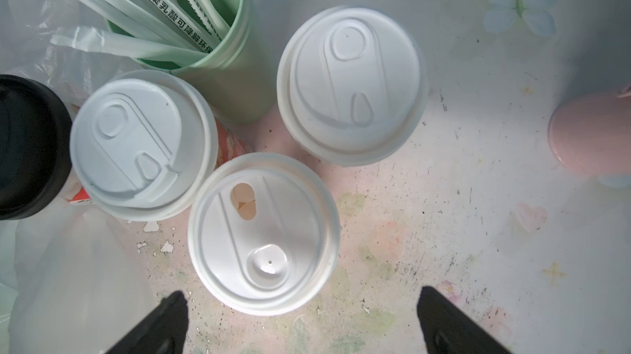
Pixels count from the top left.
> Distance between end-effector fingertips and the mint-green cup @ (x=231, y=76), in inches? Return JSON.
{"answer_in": 6.6}
